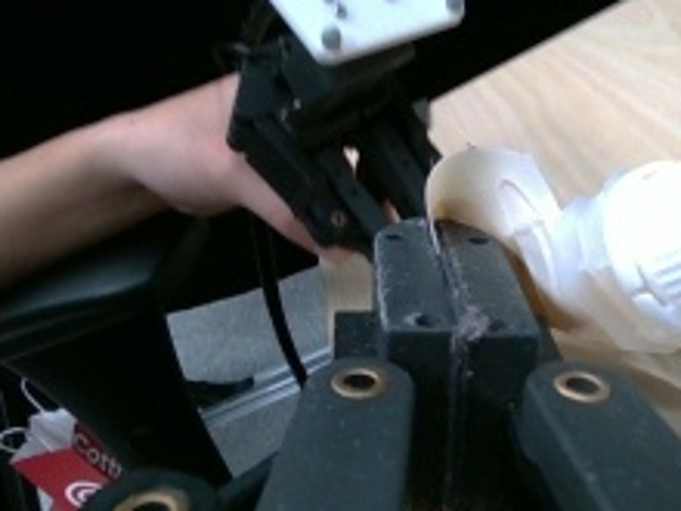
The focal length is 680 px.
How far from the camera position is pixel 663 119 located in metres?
0.34

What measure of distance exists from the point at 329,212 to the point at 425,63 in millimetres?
823

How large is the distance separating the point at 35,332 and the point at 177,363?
0.298ft

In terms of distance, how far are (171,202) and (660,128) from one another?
249 mm

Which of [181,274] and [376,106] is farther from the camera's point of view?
[181,274]

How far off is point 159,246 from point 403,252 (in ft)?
0.95

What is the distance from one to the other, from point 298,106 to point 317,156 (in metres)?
0.02

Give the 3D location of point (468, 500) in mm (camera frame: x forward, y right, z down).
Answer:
(80, 15, 29)

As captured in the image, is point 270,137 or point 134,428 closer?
point 270,137

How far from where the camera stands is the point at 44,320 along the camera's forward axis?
1.218 ft

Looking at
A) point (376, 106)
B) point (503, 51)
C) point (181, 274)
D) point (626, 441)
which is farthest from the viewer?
point (503, 51)

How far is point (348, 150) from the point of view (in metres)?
0.29

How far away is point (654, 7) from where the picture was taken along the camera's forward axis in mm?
425

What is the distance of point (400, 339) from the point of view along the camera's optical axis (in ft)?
0.25

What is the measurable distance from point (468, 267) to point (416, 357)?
0.02m

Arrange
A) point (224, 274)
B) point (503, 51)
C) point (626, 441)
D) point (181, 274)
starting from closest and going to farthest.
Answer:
point (626, 441) < point (181, 274) < point (503, 51) < point (224, 274)

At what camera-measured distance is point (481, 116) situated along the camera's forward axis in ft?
1.42

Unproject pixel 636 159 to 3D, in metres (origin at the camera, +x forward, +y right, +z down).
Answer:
(0.323, 0.145, -0.047)

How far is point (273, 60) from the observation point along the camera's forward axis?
254 mm

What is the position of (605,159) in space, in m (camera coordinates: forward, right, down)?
(0.335, 0.134, -0.049)

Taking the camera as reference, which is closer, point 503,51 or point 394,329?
point 394,329

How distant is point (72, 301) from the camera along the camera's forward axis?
364 millimetres

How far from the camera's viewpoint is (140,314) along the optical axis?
1.213 feet
